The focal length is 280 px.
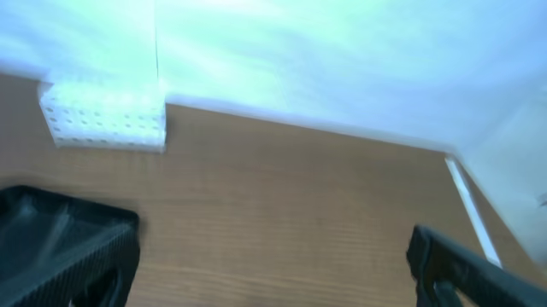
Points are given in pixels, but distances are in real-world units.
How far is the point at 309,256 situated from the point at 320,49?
0.309 metres

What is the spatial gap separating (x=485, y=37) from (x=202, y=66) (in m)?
0.450

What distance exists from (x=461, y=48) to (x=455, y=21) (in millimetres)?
50

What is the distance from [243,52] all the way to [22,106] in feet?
1.096

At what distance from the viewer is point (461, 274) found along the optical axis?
0.068 m

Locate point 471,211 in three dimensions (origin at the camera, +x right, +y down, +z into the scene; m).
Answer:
(0.363, 0.102, 0.507)

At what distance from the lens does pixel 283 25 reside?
0.408m

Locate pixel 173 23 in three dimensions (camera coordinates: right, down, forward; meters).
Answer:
(-0.144, -0.192, 0.399)

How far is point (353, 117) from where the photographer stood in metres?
0.536

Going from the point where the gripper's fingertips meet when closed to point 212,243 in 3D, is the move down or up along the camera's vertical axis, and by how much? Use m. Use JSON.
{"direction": "down", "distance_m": 0.079}

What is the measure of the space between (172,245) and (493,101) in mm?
610

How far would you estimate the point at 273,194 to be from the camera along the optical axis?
1.367 ft

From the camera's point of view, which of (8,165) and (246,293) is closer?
(246,293)

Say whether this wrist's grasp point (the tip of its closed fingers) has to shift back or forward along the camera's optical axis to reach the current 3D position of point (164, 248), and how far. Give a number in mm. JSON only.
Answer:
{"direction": "forward", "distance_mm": 227}

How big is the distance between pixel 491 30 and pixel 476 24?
0.032 meters

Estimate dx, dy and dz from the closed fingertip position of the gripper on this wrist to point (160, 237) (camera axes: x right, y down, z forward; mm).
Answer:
(-136, 68, 235)

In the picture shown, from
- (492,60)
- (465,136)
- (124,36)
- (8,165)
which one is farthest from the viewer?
(465,136)

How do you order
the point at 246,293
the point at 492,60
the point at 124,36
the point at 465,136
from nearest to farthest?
1. the point at 246,293
2. the point at 124,36
3. the point at 492,60
4. the point at 465,136

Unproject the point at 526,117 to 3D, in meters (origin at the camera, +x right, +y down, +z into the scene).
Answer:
(0.488, -0.076, 0.533)

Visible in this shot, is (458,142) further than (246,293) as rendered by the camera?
Yes

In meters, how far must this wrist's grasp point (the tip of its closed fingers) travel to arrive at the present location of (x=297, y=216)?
0.313

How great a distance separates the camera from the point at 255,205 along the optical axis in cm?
39.7

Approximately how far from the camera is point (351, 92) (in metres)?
0.496

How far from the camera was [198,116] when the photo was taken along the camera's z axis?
1.601 feet

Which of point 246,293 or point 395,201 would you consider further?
point 395,201

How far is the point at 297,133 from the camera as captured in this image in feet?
1.724

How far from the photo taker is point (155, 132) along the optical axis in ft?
1.314
